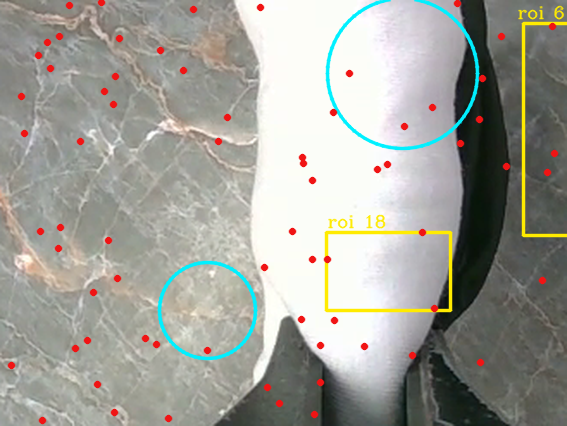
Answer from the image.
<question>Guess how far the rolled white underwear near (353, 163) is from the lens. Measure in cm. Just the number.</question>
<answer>11.4</answer>
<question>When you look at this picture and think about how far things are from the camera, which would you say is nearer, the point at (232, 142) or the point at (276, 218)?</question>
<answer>point at (276, 218)</answer>
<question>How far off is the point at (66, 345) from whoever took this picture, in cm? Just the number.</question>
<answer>24.6</answer>
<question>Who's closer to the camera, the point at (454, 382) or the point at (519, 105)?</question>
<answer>point at (454, 382)</answer>
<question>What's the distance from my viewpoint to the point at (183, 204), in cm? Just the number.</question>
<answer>23.8</answer>
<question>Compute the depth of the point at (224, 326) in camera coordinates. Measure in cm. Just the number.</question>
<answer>23.0</answer>
